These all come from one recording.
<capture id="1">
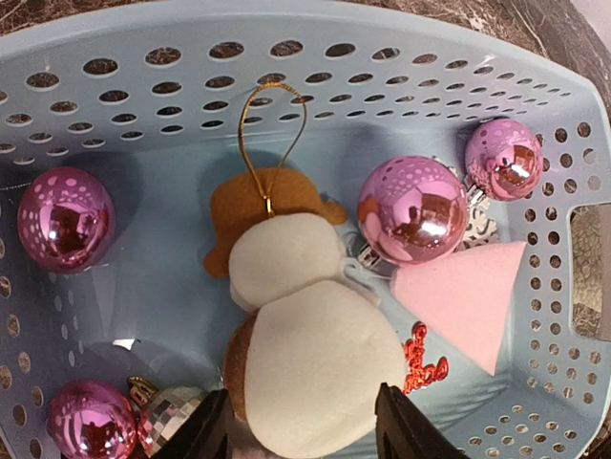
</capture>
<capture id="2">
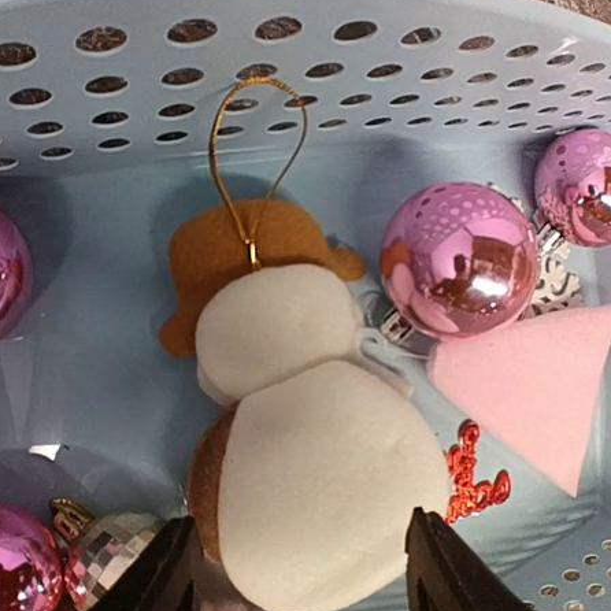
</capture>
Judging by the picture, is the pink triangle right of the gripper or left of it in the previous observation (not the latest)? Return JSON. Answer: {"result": "right"}
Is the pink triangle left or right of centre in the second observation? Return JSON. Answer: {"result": "right"}
